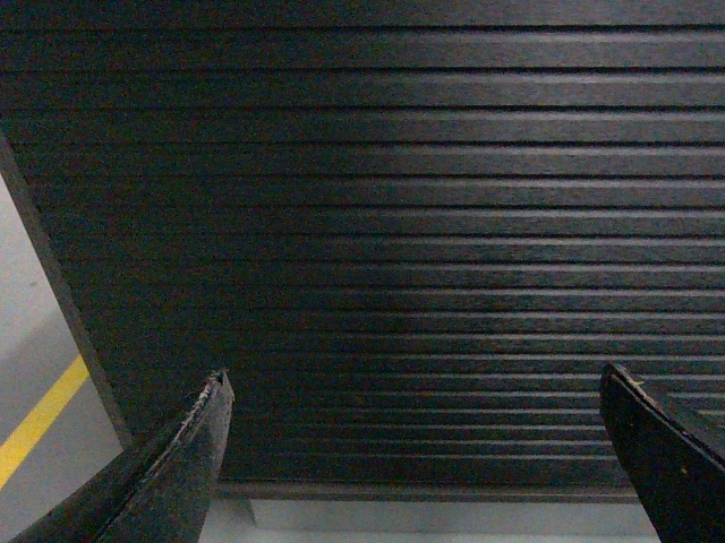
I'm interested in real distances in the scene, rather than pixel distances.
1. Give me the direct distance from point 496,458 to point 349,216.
approximately 29.8 centimetres
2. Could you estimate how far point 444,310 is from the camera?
approximately 37.8 centimetres
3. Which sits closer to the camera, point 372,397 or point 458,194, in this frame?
point 458,194
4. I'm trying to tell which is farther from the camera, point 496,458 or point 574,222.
point 496,458
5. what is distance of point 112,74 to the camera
approximately 29.4 centimetres
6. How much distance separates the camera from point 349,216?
approximately 33.9 centimetres
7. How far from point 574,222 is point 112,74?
approximately 33.2 centimetres
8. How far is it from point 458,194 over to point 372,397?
approximately 20.8 centimetres
